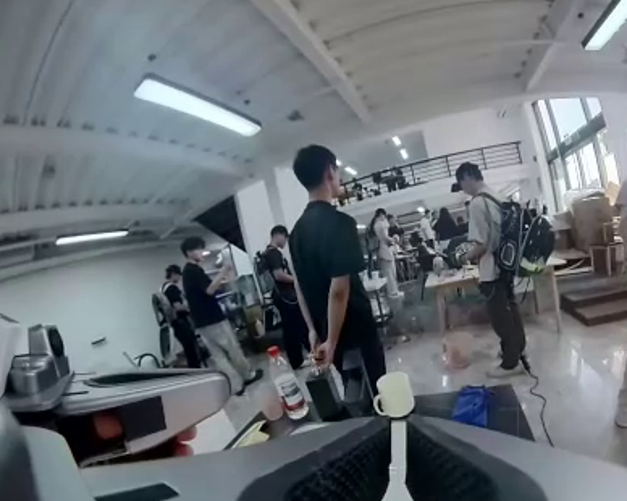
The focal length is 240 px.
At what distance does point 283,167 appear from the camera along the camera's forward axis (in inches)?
134.69

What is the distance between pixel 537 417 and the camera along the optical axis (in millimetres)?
832

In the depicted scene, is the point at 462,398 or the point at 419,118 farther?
the point at 419,118

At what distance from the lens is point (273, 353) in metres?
0.686

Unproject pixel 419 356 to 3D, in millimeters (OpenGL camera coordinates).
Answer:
(1067, -1104, -2227)

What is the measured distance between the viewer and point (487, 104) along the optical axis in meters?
2.215

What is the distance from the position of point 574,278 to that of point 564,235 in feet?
3.336

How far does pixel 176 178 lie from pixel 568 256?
555.9cm

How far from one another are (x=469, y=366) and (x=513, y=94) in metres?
3.072

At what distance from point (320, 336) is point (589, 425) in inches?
63.43

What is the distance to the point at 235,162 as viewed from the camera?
3.357m

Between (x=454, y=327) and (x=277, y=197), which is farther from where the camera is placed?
(x=277, y=197)

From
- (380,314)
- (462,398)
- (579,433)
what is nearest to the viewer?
(462,398)

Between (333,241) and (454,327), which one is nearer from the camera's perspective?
(333,241)

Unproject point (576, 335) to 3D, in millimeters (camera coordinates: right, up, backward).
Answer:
(2352, -701, -1305)

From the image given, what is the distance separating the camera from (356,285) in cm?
101.9

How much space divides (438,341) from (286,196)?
2.696 meters

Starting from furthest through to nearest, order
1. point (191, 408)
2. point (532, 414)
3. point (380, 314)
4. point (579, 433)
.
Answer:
point (380, 314) > point (532, 414) > point (579, 433) > point (191, 408)

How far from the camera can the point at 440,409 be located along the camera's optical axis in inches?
18.25

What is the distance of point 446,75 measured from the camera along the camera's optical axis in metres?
2.168

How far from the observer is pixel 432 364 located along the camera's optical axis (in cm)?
198.5

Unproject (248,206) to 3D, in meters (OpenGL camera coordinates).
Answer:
(-0.962, 0.651, -3.775)

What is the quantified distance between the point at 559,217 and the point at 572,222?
270 millimetres
